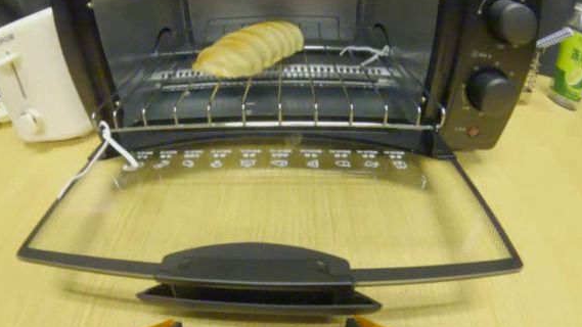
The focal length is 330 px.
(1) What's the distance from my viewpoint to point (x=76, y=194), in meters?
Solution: Approximately 0.209 meters
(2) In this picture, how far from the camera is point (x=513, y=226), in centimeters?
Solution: Approximately 19.2 centimeters
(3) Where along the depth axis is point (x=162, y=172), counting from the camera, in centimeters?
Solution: Approximately 23.6 centimeters
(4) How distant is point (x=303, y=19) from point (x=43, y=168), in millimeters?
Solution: Approximately 339 millimeters
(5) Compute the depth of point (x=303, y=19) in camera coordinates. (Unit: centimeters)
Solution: Approximately 37.3 centimeters
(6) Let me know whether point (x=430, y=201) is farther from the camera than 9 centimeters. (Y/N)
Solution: Y
